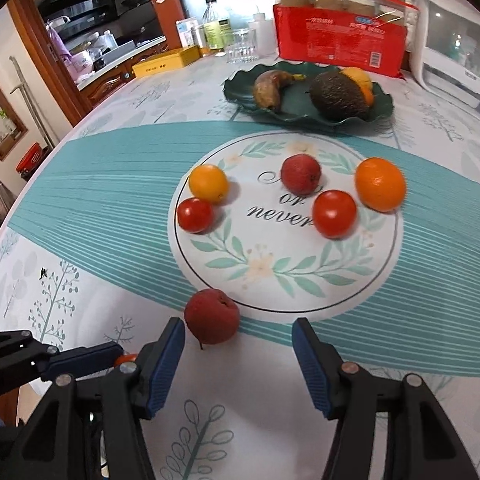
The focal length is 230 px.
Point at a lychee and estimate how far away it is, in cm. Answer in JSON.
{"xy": [212, 316], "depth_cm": 12.4}
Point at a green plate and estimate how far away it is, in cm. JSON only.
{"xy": [237, 97], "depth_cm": 25.1}
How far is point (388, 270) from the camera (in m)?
0.14
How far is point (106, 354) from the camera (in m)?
0.12
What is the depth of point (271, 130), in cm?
23.3
